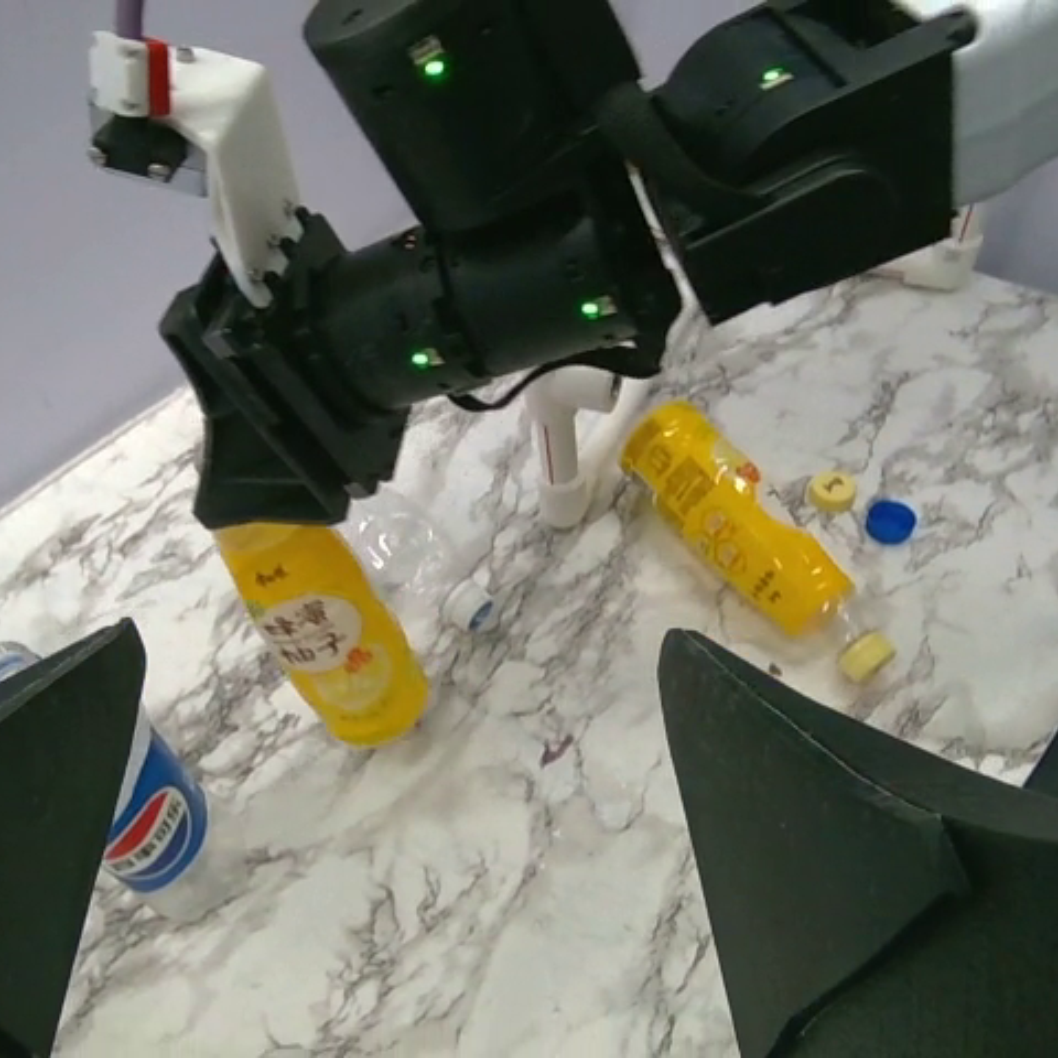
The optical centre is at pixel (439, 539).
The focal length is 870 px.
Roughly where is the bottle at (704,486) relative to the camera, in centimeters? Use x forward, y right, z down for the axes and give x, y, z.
(55.9, 17.1, -3.5)
